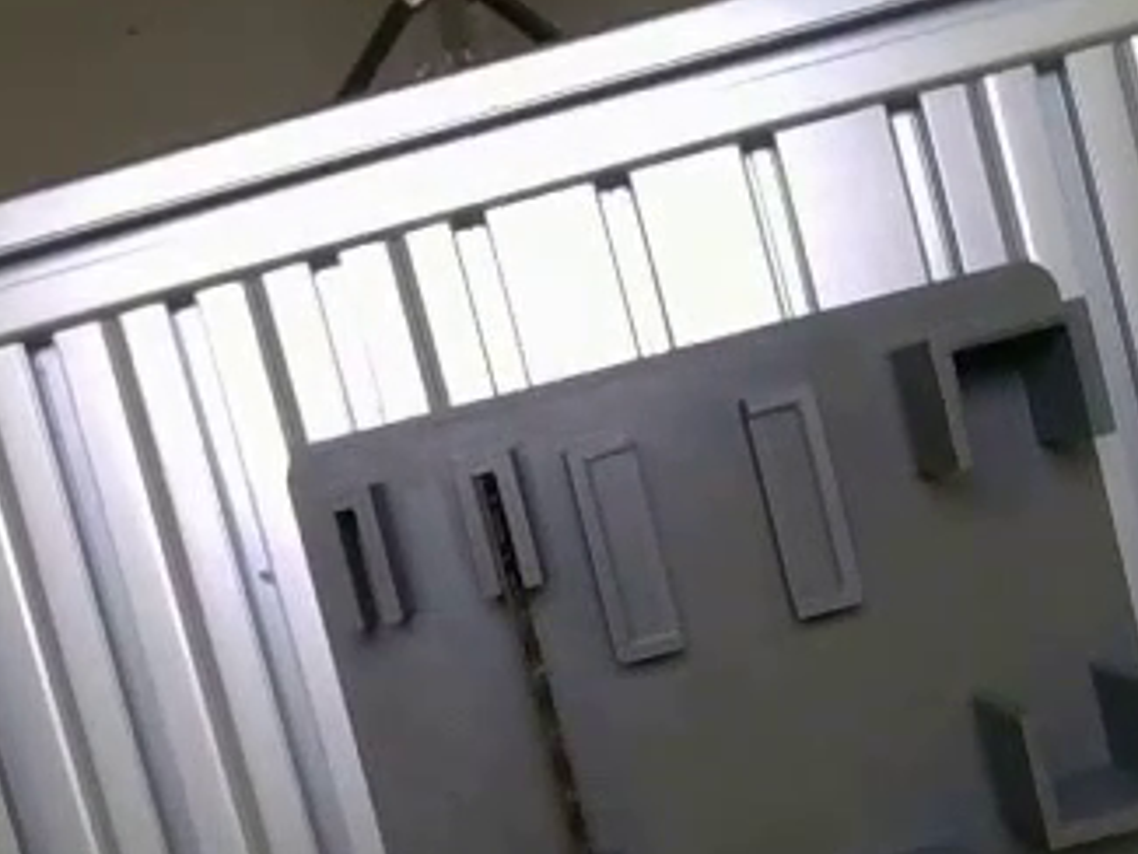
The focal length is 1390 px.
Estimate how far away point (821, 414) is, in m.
0.357
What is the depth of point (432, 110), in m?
0.363
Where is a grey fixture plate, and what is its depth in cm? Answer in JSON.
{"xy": [793, 600], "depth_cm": 35.6}
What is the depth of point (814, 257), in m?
0.364
